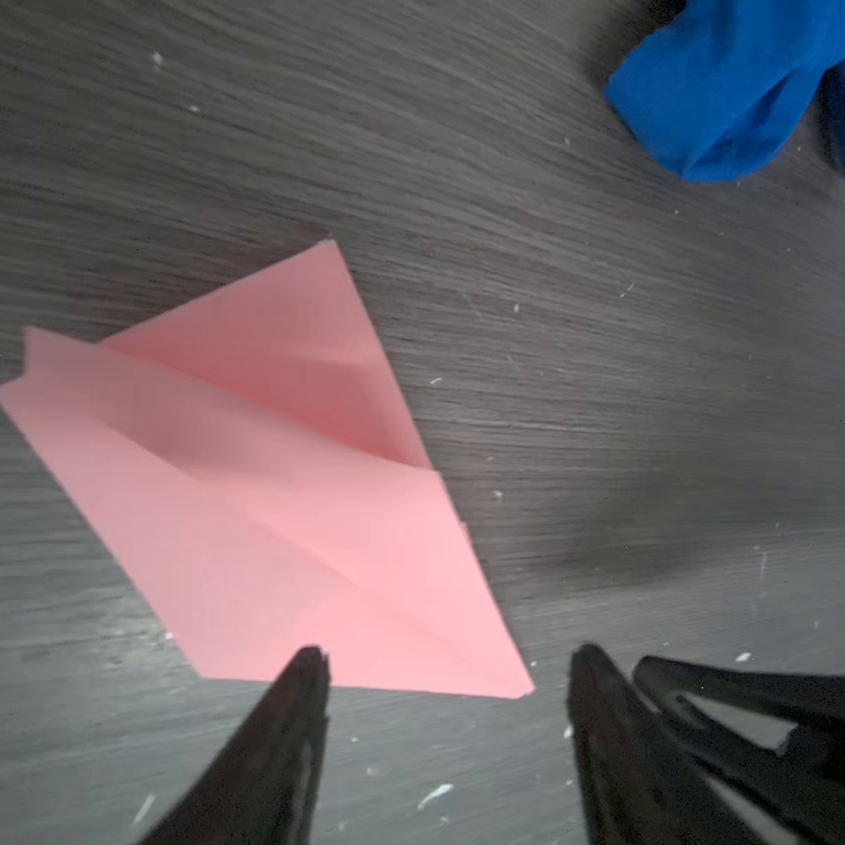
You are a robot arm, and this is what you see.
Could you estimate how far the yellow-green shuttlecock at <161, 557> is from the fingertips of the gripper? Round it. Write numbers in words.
yellow-green shuttlecock not visible
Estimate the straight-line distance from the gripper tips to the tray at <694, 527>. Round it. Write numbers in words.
not in this picture
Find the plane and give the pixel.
<264, 498>
